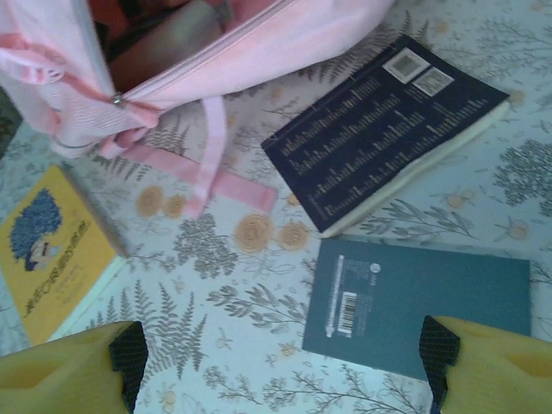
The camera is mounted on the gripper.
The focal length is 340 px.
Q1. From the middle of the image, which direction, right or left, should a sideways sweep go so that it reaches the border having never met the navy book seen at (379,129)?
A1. Left.

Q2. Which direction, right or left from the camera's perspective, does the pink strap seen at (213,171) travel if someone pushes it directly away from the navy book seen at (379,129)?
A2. Left.

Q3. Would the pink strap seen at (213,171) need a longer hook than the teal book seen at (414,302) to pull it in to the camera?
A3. Yes.

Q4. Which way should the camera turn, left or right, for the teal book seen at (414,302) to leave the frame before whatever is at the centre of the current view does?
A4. Left.

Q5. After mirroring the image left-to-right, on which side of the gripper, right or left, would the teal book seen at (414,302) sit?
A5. Left.

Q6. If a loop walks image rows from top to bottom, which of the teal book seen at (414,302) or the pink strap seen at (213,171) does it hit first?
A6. The pink strap.

